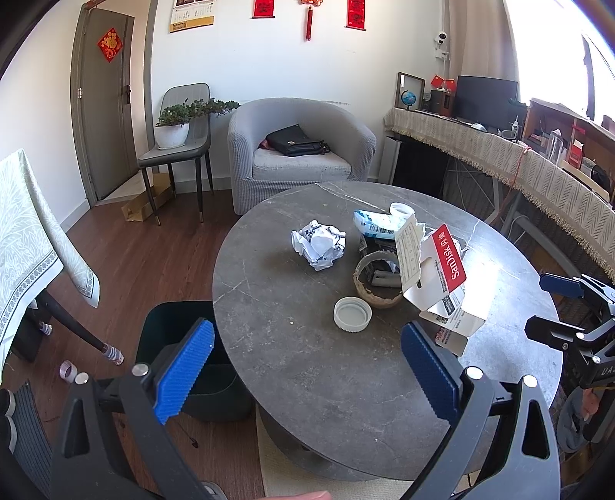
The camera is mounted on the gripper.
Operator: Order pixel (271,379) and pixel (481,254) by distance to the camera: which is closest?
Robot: Pixel (271,379) sits closer.
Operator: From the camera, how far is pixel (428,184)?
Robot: Looks like 151.7 cm.
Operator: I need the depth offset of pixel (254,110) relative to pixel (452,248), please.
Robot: 98.3 cm, approximately.
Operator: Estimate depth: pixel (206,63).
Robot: Roughly 105.6 cm.
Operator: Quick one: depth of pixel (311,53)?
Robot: It's 112.7 cm away.
